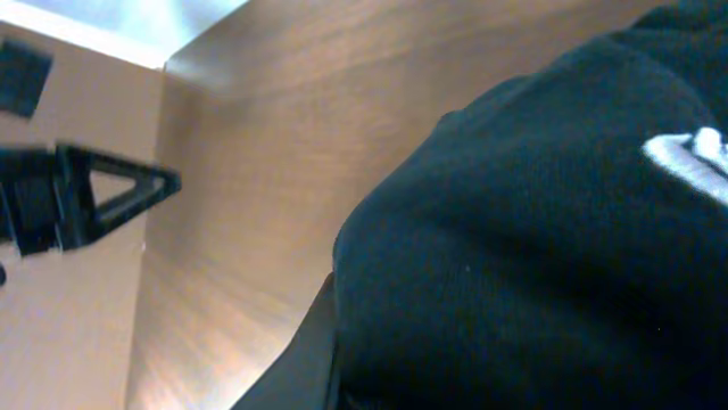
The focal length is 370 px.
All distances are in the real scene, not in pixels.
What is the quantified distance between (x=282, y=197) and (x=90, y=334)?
699mm

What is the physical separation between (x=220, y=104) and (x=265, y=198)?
8.58 inches

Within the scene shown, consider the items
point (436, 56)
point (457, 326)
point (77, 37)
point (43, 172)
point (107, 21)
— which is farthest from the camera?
point (77, 37)

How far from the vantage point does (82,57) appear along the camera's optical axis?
2.437 ft

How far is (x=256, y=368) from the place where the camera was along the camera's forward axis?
1.376ft

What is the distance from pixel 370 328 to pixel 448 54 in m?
0.242

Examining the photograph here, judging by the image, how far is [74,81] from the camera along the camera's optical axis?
0.736 metres

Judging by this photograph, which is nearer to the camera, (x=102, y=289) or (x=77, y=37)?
(x=77, y=37)

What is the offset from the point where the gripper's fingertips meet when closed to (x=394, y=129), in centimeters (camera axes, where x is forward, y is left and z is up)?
(20.1, -2.7, 9.4)

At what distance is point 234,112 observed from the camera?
52.0 cm

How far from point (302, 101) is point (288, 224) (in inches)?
5.23

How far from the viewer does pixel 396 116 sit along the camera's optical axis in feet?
0.968

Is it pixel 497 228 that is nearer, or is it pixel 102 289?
pixel 497 228

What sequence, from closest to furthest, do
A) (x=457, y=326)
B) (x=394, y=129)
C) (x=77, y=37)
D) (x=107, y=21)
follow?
(x=457, y=326), (x=394, y=129), (x=107, y=21), (x=77, y=37)

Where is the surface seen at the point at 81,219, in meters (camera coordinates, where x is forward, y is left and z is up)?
(0.231, 0.176, -0.010)

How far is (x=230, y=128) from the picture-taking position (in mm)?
525

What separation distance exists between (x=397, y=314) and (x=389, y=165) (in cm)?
23.2

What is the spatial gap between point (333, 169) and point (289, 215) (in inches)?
3.26

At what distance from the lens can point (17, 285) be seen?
2.356 feet

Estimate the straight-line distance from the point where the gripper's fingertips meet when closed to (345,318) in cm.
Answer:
2.5

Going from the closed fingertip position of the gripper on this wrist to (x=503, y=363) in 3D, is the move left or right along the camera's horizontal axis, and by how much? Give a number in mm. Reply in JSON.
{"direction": "right", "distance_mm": 26}

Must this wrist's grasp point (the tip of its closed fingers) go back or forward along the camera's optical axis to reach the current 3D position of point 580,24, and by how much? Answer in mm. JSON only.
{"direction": "forward", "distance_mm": 107}

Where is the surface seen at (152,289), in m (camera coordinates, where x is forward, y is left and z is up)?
(0.733, 0.415, -0.173)

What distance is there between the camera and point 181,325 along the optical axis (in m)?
0.602

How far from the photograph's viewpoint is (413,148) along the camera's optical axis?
28.1 centimetres

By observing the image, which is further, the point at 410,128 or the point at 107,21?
the point at 107,21

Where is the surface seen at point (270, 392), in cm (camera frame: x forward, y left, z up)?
(5.1, 1.3, -2.6)
